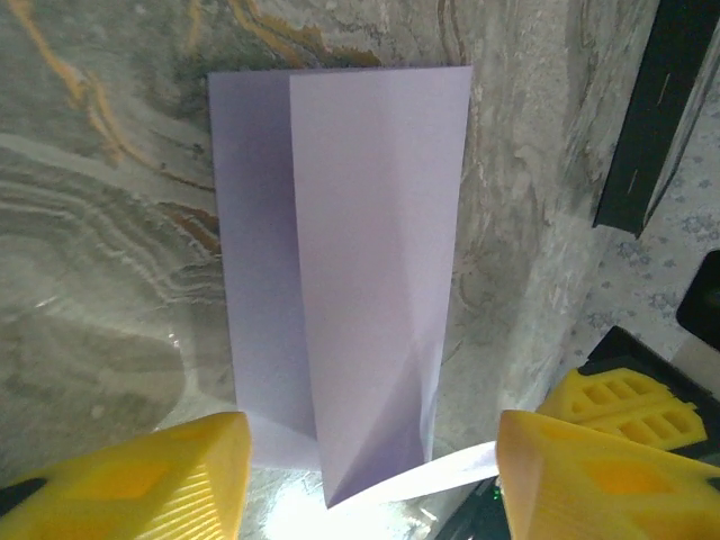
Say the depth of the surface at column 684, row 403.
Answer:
0.179 metres, roughly.
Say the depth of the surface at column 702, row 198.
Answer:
0.589 metres, roughly.
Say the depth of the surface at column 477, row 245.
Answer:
0.203 metres, roughly.
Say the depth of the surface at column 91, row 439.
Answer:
0.080 metres, roughly.
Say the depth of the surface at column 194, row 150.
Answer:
0.076 metres, roughly.
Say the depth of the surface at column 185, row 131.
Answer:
0.074 metres, roughly.
